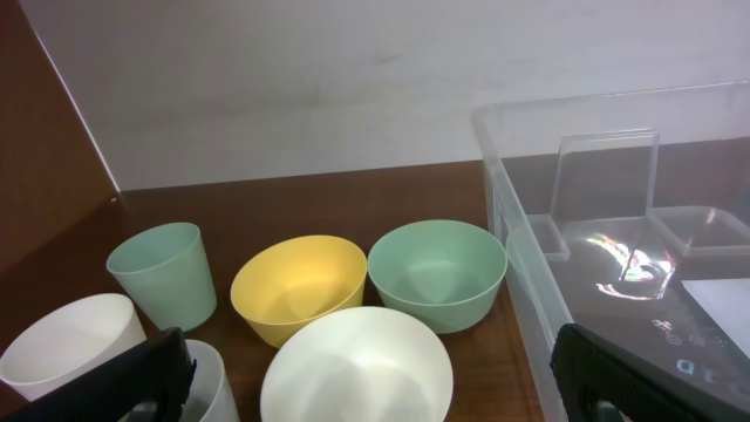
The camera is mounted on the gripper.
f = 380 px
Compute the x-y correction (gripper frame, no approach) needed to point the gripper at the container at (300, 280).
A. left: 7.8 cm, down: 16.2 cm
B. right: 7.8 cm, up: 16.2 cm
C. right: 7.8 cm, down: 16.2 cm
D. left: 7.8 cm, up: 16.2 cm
A
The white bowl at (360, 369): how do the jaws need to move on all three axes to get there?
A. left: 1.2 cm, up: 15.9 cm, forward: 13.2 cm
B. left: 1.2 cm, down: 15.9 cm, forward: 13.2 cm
B
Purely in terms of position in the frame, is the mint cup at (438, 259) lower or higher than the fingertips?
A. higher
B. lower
A
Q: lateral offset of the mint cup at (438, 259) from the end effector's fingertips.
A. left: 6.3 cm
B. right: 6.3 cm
B
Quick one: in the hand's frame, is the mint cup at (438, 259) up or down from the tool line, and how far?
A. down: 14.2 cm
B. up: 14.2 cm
A
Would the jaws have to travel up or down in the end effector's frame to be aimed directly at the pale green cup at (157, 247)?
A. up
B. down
B
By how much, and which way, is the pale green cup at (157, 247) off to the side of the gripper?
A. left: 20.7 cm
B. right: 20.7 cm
A
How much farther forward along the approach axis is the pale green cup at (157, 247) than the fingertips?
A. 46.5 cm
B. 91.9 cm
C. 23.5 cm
C
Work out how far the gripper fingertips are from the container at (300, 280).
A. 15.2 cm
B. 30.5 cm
B
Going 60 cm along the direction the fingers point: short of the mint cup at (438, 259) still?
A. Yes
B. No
B
